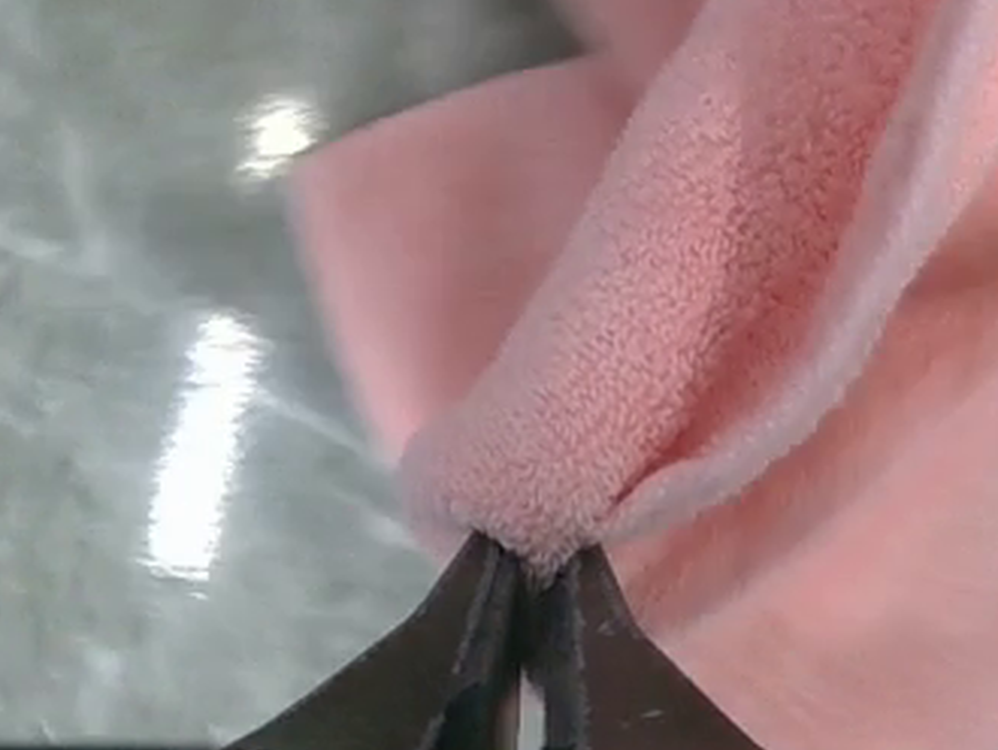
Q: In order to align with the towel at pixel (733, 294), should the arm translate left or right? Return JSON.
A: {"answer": "right"}
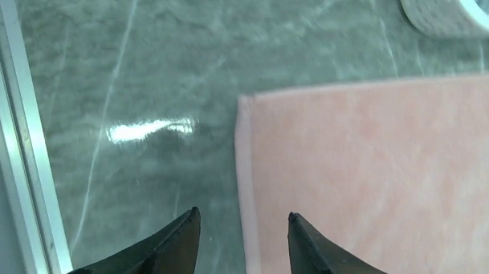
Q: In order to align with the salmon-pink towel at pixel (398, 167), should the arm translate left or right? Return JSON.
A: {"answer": "right"}
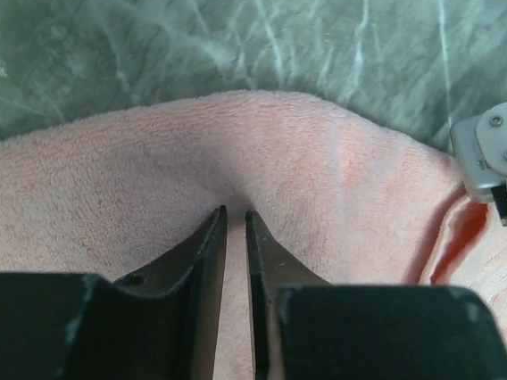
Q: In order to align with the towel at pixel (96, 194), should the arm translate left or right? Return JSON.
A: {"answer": "left"}
